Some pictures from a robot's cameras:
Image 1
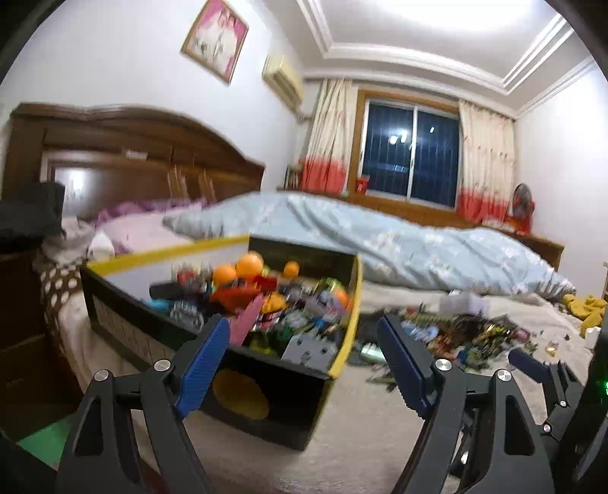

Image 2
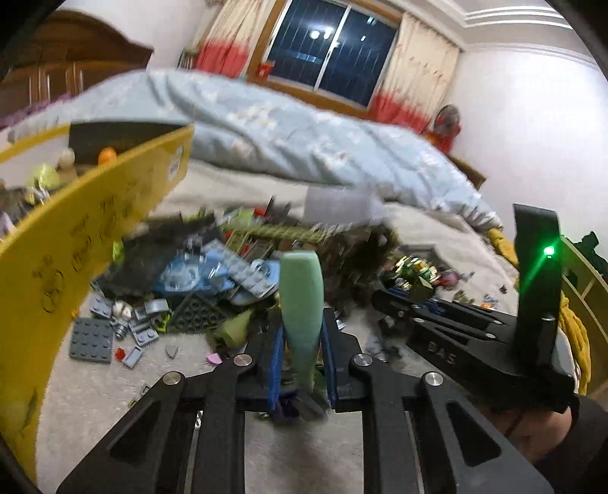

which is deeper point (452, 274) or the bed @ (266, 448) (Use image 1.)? point (452, 274)
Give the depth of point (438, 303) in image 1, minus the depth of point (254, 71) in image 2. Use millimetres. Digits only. -1381
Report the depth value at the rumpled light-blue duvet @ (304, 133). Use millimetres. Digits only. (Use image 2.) 530
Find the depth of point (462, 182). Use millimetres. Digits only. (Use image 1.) 2349
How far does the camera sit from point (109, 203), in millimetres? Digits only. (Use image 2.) 134
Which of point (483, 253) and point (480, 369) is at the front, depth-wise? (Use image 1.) point (480, 369)
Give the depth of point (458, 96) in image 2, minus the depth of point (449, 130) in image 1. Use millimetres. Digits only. -537
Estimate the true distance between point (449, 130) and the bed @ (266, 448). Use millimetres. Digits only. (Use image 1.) 3557
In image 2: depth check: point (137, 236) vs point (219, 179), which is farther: point (219, 179)
